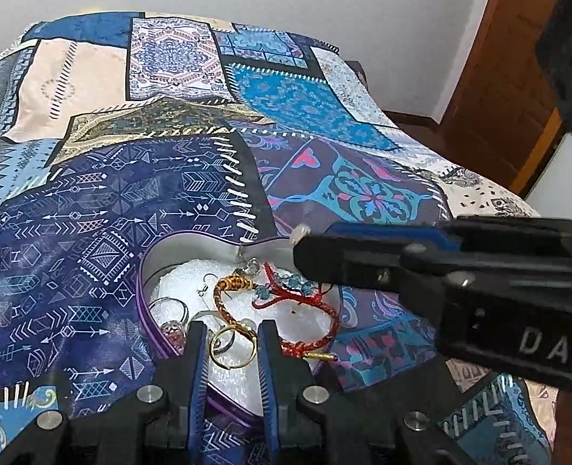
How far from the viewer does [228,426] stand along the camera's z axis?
0.423ft

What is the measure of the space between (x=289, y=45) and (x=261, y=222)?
1.988ft

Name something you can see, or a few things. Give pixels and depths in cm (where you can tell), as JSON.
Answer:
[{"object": "bedspread", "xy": [105, 225], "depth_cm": 17.7}, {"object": "heart-shaped purple-rimmed box", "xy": [148, 301], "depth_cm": 14.0}, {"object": "red cord bracelet", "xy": [304, 301]}, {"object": "plain gold ring", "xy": [231, 350]}, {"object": "braided gold bracelet", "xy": [228, 286]}, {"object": "wooden door", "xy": [519, 62]}]

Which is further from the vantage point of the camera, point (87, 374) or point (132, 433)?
point (87, 374)

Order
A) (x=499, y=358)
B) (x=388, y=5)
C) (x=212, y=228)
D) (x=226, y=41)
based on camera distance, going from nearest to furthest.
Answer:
(x=499, y=358) → (x=212, y=228) → (x=226, y=41) → (x=388, y=5)

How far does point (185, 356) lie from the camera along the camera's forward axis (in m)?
0.09

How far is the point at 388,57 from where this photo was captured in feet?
5.30

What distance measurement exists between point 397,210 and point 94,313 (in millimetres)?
232

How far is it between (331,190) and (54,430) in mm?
233

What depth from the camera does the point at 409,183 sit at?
31.0 centimetres

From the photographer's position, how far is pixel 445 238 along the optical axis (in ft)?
0.40

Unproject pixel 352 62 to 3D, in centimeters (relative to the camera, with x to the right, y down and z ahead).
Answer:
(36.0, -85.2, 149.4)

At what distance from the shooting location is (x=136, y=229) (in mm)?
180

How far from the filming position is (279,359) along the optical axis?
95 millimetres

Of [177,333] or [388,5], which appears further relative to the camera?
[388,5]

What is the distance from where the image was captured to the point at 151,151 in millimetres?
224

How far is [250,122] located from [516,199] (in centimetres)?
35.9

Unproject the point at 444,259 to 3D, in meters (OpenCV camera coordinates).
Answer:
(0.045, 0.007, 0.084)
